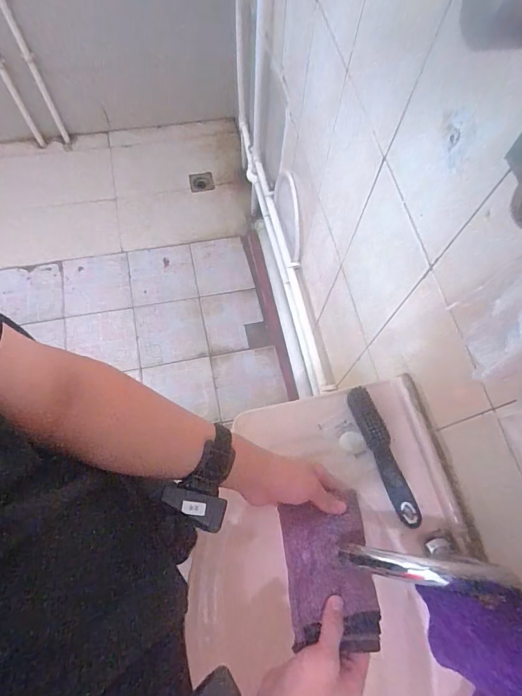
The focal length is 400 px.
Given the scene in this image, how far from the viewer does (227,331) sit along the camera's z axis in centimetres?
142.7

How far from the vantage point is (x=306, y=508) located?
1.601ft

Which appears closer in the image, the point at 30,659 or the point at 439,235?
the point at 30,659

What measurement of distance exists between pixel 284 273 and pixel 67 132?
40.32 inches

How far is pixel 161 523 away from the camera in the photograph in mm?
398

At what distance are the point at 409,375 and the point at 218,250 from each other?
3.371 ft

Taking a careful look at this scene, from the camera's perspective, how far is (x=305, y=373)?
1293mm

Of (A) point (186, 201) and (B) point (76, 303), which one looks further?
(A) point (186, 201)

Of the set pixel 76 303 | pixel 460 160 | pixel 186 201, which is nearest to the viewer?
pixel 460 160

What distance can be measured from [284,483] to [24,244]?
1.68m

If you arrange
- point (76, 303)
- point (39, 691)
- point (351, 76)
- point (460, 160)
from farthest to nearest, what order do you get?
point (76, 303) → point (351, 76) → point (460, 160) → point (39, 691)

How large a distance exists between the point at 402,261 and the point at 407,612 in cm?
52.2

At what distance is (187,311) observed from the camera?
1.44 meters

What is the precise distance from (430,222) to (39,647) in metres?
0.61

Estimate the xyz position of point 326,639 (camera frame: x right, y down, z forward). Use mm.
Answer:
(65, 289, 396)

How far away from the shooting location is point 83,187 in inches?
60.99

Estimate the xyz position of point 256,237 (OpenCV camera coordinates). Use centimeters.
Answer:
(-1.7, -42.1, 152.7)

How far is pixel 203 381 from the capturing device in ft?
4.52

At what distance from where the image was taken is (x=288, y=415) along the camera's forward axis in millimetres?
653

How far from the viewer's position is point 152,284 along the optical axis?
1.44m

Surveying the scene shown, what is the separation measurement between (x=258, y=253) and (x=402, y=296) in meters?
0.94

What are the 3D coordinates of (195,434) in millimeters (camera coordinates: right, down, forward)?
(-68, 91, 418)

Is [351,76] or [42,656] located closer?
[42,656]
